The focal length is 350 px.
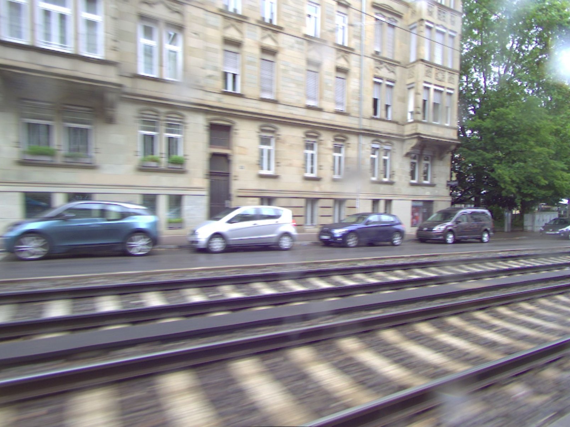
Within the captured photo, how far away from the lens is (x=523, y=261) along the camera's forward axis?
36.5ft

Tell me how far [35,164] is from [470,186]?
27.9 metres

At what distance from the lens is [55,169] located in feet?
42.8

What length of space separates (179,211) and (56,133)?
213 inches

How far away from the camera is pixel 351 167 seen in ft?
66.4

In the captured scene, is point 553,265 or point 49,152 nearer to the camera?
point 553,265

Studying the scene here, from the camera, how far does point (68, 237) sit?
9.43m

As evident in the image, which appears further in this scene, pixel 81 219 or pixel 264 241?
pixel 264 241

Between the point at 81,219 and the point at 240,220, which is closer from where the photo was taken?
the point at 81,219

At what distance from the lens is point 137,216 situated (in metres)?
10.4

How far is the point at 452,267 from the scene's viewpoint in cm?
946

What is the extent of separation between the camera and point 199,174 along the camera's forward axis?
15772 millimetres

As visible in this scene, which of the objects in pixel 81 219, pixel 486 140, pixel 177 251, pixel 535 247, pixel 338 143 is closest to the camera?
pixel 81 219

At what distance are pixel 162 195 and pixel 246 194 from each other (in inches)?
155

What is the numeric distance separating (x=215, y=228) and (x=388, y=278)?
5.91 metres

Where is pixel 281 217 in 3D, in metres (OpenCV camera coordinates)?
(-0.14, 0.16, 12.63)

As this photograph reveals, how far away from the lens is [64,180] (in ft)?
43.3

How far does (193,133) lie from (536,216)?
29599 millimetres

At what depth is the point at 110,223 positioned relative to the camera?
992 centimetres

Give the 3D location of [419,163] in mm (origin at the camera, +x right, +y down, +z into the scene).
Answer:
(8913, -3213, 23204)

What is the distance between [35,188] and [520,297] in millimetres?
14900

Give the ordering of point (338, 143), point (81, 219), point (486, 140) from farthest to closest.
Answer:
point (486, 140), point (338, 143), point (81, 219)

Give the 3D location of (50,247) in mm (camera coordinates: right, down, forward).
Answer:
(-6142, 854, 9211)
